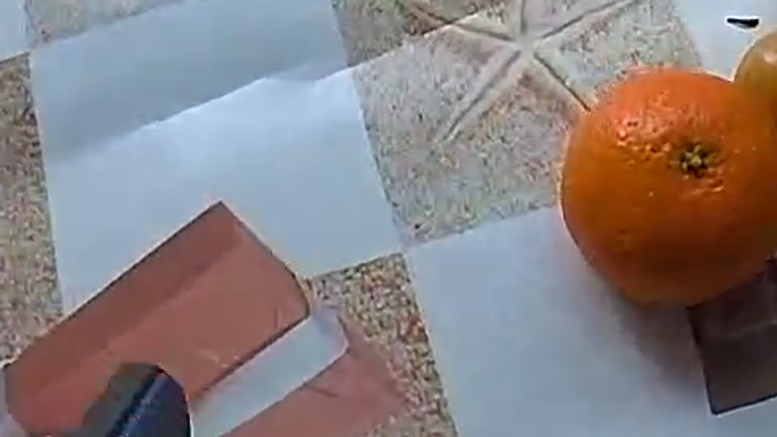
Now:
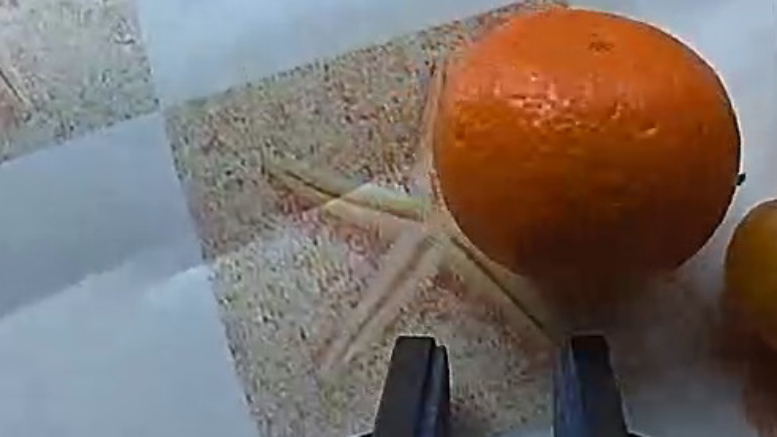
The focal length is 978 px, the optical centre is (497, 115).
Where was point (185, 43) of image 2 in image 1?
out of view
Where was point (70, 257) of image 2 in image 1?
[248, 63]
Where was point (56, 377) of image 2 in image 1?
[232, 148]
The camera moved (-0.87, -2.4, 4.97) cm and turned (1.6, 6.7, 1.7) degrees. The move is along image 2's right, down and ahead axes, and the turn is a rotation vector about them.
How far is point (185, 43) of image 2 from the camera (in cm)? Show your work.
Same point in image 1: out of view, so can't triangulate
Estimated depth: about 14.8 cm
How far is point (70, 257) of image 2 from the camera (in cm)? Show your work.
Same point in image 1: (248, 63)
Lens distortion: too large to triangulate
Estimated depth: about 13.2 cm
